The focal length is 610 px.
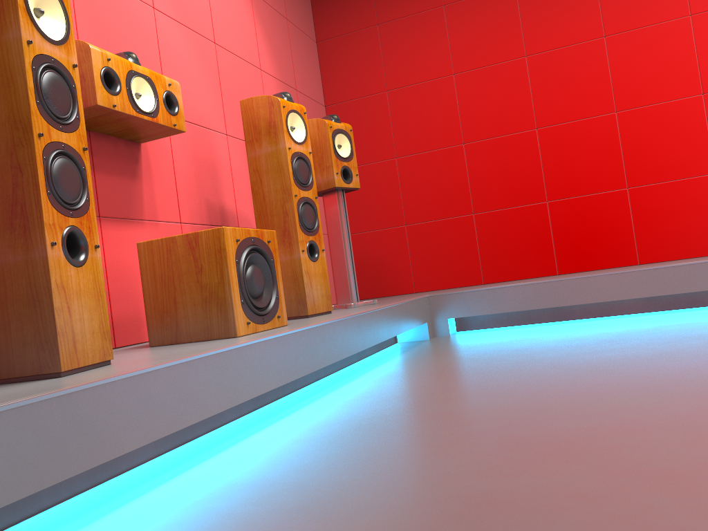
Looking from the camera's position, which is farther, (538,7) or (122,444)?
(538,7)

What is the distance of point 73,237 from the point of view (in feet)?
4.87

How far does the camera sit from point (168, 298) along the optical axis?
2048 mm

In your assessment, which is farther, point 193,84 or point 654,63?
point 654,63

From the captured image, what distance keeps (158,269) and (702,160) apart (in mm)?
3382

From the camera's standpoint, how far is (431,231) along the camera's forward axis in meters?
4.42

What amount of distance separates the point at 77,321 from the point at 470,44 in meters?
3.63

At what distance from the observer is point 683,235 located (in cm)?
385

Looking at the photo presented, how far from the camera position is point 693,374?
1675 mm

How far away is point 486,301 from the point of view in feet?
11.5

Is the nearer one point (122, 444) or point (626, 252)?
point (122, 444)

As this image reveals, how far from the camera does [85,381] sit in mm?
1198

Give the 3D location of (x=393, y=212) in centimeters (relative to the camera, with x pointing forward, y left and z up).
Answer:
(451, -29, 39)

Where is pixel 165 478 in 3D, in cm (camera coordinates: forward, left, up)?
(135, 42, -47)

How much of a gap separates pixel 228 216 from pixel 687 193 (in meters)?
2.83

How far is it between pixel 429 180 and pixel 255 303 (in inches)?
102

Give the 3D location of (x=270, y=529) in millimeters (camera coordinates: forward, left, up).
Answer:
(969, 132, -418)

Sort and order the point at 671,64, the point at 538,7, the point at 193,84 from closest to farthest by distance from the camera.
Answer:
1. the point at 193,84
2. the point at 671,64
3. the point at 538,7

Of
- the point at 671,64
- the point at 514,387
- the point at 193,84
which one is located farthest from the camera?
the point at 671,64

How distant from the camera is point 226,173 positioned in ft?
10.5

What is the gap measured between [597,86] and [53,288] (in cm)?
369

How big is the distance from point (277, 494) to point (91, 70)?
1.60 m

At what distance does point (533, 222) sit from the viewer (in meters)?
4.17
